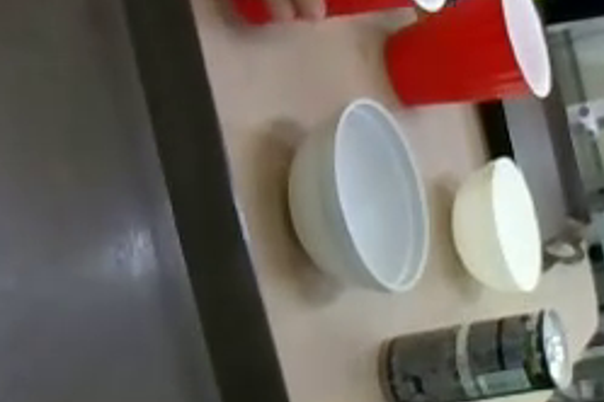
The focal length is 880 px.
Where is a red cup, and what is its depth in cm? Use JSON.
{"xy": [479, 52], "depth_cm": 57.7}
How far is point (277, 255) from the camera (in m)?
0.477
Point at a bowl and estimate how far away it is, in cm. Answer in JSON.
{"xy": [333, 216], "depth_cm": 45.6}
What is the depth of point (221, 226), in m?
0.409
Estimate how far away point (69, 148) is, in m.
0.361
